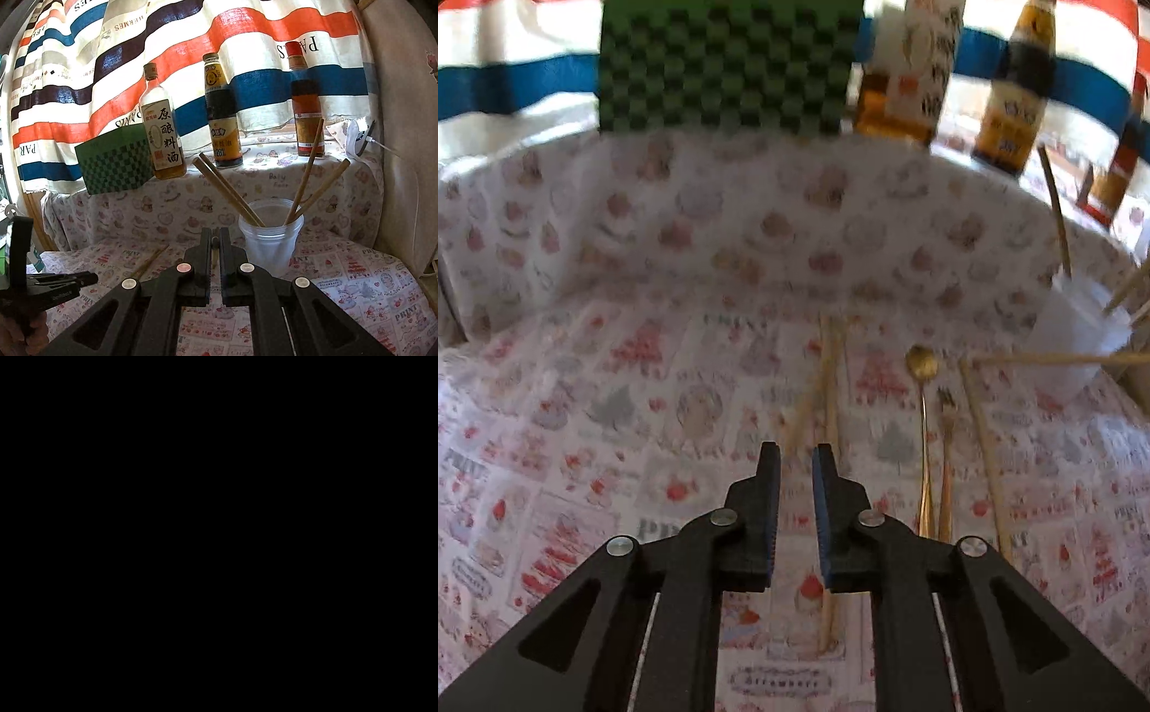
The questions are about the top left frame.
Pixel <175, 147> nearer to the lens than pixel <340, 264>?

no

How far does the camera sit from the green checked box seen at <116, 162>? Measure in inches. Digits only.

12.7

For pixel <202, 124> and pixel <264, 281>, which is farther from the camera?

pixel <202, 124>

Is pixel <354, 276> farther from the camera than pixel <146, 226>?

no

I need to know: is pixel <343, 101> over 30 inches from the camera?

no

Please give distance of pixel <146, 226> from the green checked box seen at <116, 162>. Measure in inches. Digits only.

6.4

